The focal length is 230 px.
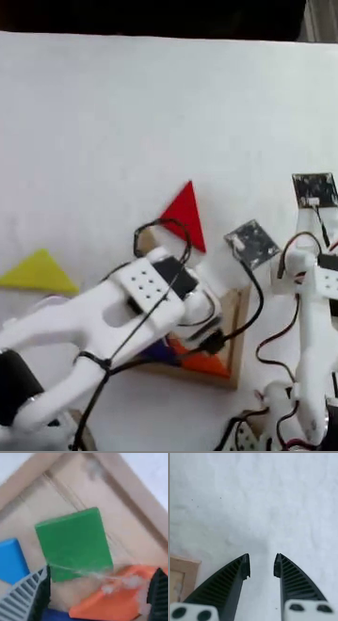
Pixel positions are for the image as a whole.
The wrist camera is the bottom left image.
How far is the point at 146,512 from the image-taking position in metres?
0.131

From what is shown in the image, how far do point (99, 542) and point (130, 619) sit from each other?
53 mm

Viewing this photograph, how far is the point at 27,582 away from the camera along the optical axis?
11.0 cm

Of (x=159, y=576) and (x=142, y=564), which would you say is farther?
(x=142, y=564)

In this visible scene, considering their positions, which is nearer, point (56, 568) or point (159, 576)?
point (159, 576)

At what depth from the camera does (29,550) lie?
13.8cm

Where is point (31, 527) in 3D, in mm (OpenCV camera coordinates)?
(-31, -6, 135)

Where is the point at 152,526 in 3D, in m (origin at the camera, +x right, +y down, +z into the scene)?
(0.039, -0.006, 0.136)

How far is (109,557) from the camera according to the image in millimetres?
137

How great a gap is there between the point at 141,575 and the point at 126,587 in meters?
0.011

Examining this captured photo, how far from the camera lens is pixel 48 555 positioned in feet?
0.441

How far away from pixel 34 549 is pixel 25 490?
0.116 ft

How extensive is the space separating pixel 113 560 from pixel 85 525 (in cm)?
2.9

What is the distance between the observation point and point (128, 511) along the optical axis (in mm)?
134

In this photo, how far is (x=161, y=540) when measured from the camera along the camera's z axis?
13.9cm

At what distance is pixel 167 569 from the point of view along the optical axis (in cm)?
14.2

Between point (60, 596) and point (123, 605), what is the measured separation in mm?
38

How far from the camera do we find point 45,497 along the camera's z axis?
0.130 m

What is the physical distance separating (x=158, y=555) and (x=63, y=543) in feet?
0.186

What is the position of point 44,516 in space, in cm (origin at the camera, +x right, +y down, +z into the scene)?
(-2.3, -1.2, 13.3)
